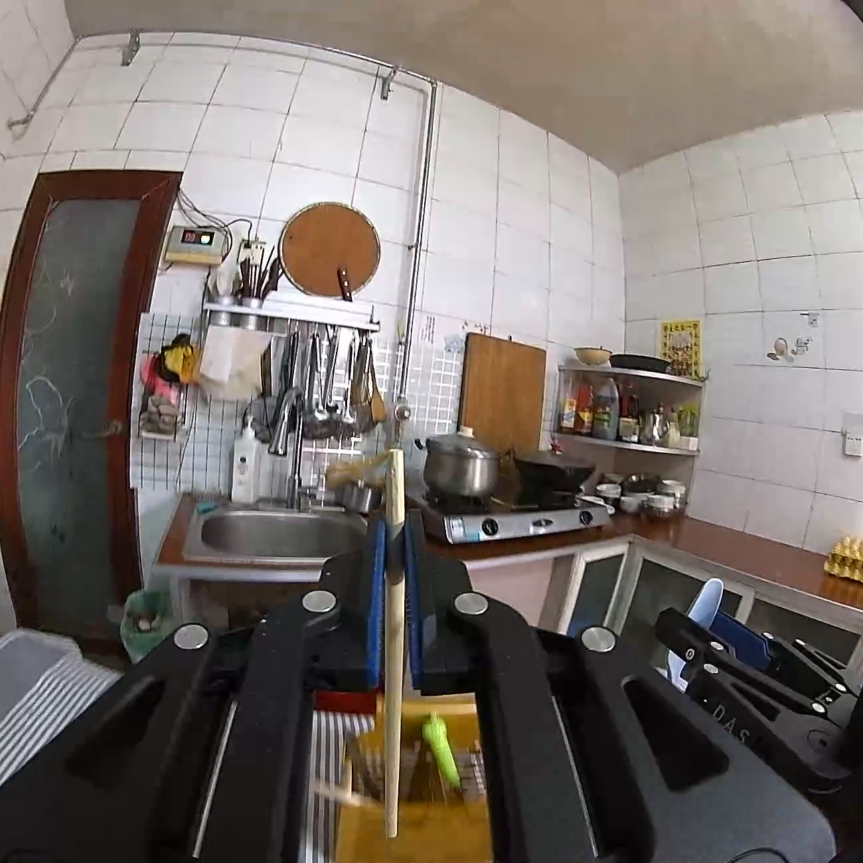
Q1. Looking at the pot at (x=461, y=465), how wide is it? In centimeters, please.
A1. 23.5 centimeters

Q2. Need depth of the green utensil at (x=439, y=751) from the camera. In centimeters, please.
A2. 23.7 centimeters

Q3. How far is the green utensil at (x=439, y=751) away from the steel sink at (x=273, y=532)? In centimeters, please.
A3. 91.2 centimeters

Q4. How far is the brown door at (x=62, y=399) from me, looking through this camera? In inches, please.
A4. 42.5 inches

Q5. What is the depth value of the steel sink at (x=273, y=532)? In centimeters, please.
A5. 107.0 centimeters

